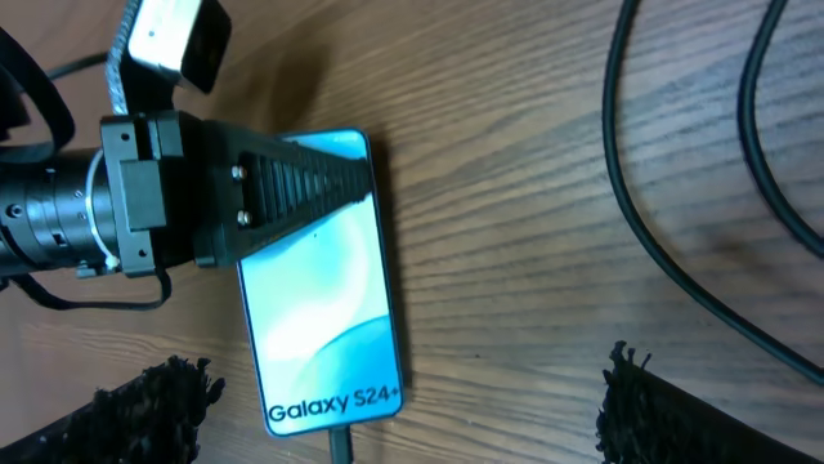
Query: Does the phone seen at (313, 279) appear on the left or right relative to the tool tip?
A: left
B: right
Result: A
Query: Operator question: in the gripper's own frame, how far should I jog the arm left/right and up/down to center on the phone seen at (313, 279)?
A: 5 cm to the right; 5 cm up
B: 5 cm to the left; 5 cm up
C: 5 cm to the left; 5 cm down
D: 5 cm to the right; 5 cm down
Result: C
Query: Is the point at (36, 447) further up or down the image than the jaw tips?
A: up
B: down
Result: B
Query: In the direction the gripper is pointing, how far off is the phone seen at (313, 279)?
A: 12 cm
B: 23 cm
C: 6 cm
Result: A
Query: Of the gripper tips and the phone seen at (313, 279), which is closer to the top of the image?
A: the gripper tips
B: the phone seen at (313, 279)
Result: B
